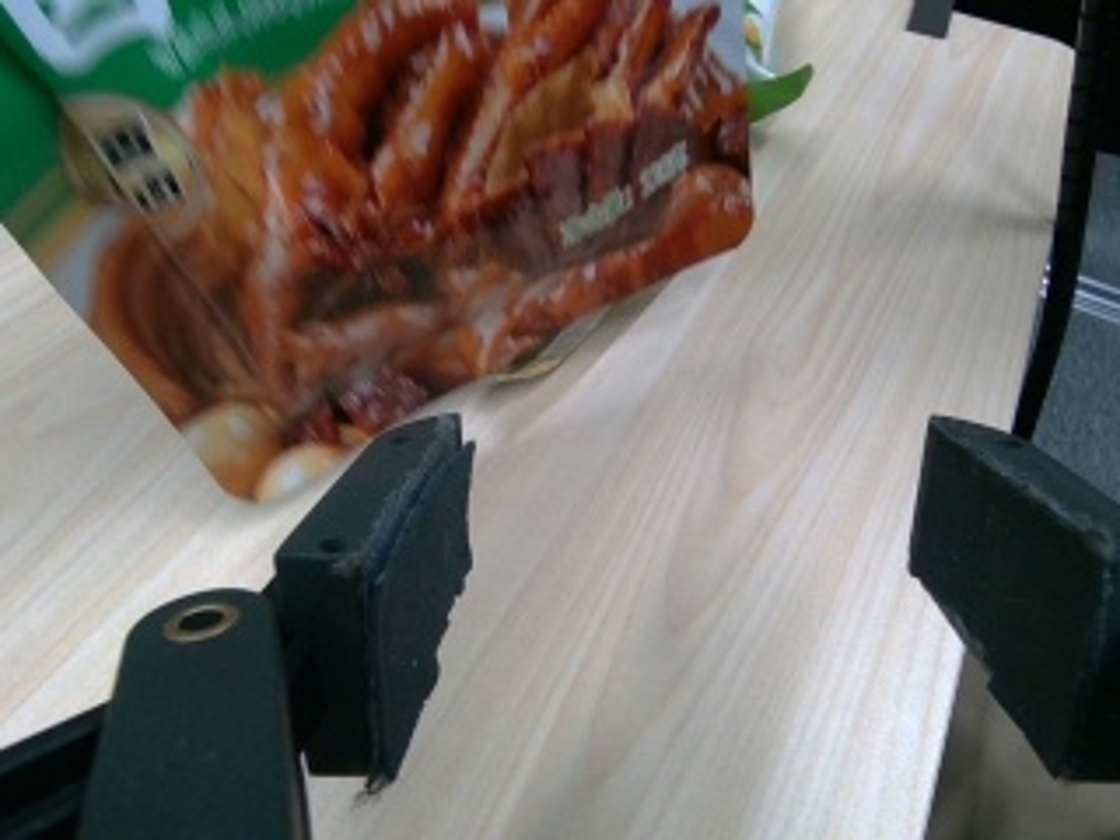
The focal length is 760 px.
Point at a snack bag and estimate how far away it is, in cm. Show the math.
Location: (393, 180)
Edge pixels: (29, 250), (722, 250)
Size in the image = 722 - 29 = 693 px
Physical size ≈ 17.3 cm
Distance from the camera = focal length · physical size / size in the image = 760 · 17.3 / 693 = 19.0 cm
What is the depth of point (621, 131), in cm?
20.1
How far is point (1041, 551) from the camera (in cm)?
7.8
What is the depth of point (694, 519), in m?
0.208
